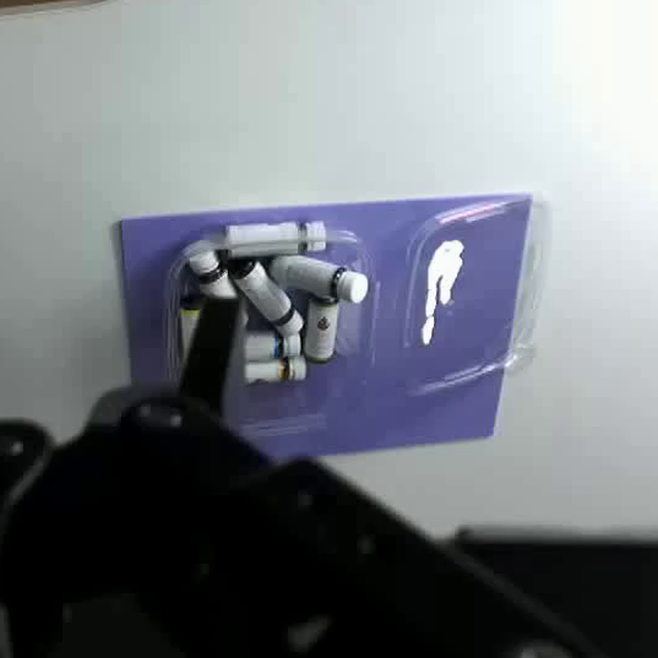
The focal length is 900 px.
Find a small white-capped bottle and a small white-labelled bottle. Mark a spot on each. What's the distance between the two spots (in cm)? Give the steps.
Small white-capped bottle: at (293, 238), depth ≈ 67.1 cm
Small white-labelled bottle: at (320, 308), depth ≈ 70.6 cm
Gap in the image plane ≈ 5.9 cm
Depth gap = 70.6 − 67.1 = 3.5 cm
Total distance = √(gap in the image plane² + depth gap²) = √(5.9² + 3.5²) = 6.9 cm
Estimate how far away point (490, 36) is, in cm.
64.2
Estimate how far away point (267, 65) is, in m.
0.62
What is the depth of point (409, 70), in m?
0.64
